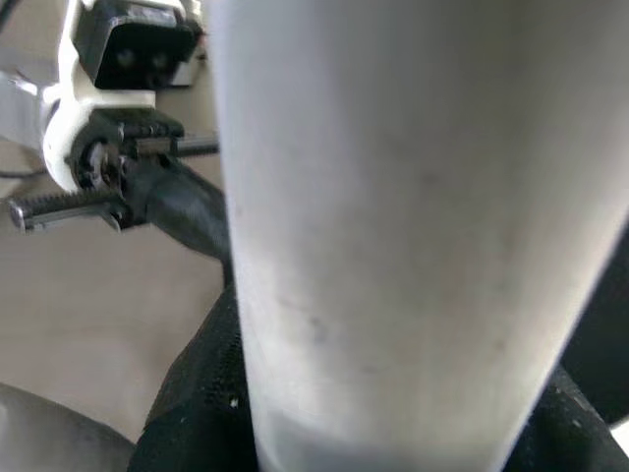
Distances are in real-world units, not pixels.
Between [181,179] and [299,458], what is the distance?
0.468 ft

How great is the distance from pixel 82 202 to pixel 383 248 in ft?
0.577

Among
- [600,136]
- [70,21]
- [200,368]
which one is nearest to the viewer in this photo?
[600,136]

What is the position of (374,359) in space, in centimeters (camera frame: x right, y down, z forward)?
(0.8, 1.7, 5.4)

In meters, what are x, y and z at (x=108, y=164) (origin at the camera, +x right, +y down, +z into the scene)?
(-0.097, -0.032, 0.187)

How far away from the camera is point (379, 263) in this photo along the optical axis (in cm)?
4.8

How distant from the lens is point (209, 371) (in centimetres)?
6.3

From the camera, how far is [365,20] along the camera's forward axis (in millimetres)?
38

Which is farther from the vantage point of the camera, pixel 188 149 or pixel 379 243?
pixel 188 149

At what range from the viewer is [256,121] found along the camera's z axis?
0.046 metres

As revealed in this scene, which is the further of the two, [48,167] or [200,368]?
[48,167]

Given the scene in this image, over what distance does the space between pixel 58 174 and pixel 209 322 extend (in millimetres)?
168

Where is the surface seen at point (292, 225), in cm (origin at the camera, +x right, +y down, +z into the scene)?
(-0.3, -0.1, 4.9)

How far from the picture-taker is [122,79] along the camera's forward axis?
0.185m

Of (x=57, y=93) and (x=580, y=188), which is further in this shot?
(x=57, y=93)

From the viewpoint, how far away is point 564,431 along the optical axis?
0.061 metres

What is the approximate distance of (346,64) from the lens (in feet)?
0.130

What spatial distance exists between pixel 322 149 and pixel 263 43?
0.50 inches

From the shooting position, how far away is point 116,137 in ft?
0.588

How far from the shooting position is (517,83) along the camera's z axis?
3.8cm

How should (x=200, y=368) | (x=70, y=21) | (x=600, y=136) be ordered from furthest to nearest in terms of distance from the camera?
(x=70, y=21) > (x=200, y=368) > (x=600, y=136)

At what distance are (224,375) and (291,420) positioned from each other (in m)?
0.013

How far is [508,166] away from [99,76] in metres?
0.187
